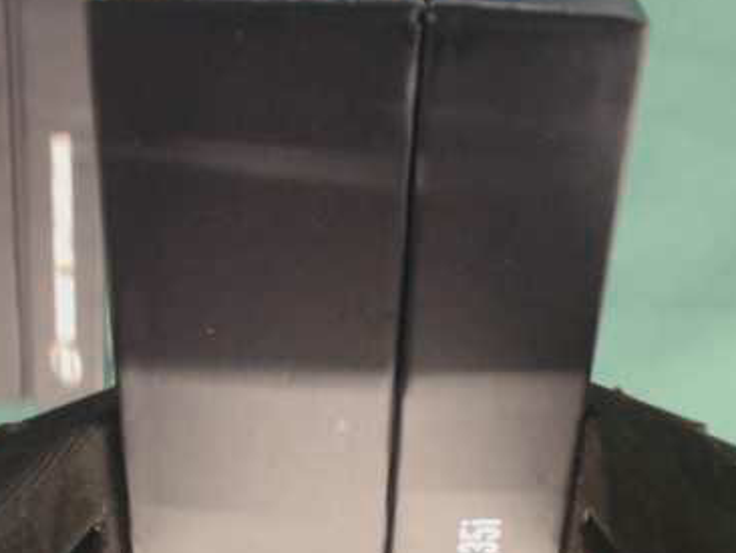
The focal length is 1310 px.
**Question:** From the camera's point of view, which is nearer: point column 568, row 240 or point column 71, row 35?
**Answer:** point column 568, row 240

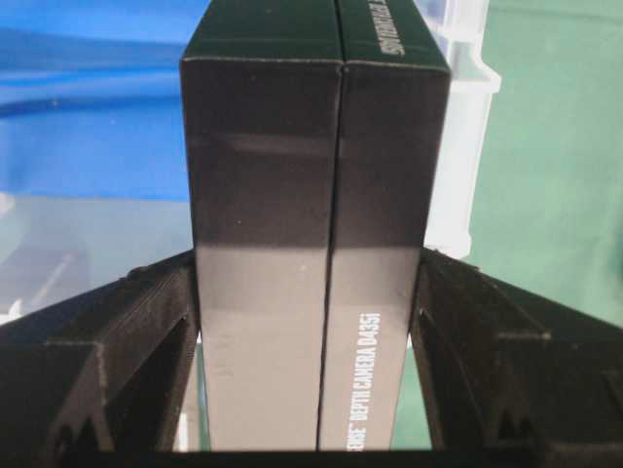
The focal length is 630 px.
**Question:** From the camera's point of view, which is nearer: point column 494, row 113 or point column 456, row 138?
**Answer:** point column 456, row 138

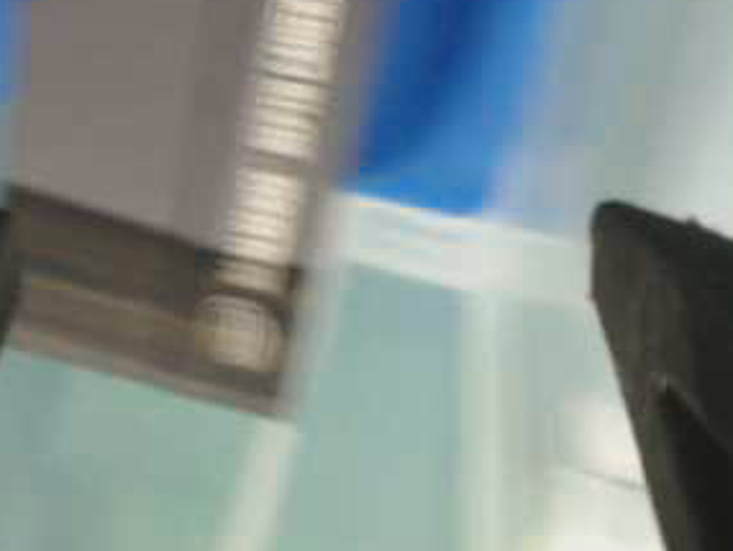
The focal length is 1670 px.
**Question:** From the camera's point of view, which is nearer: point column 37, row 534 or point column 718, row 298?
**Answer:** point column 718, row 298

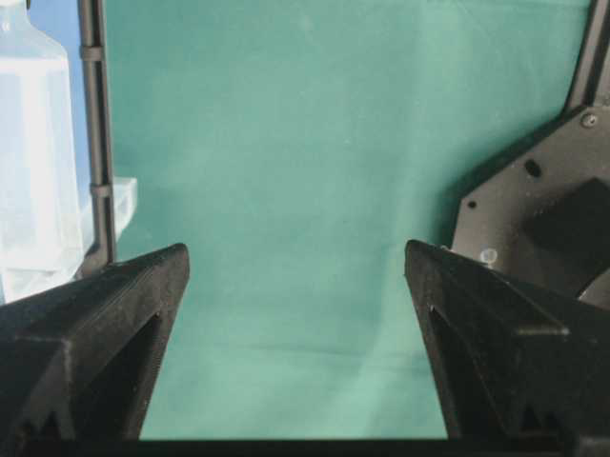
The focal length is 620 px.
**Question:** From the camera's point of view, which is nearer: point column 135, row 95 or point column 378, row 292?
**Answer:** point column 135, row 95

